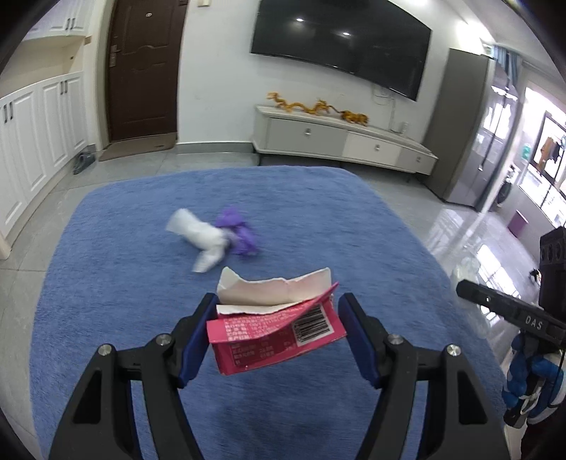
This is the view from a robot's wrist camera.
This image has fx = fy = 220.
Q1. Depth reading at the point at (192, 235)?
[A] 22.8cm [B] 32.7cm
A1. A

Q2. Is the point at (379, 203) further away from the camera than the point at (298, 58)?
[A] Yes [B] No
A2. B

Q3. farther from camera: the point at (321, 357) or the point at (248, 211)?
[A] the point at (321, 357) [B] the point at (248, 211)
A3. B

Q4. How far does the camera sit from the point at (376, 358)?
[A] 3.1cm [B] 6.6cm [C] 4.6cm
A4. B

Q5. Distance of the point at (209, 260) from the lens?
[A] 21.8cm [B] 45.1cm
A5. A

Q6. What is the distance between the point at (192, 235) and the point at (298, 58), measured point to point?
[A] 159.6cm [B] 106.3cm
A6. A

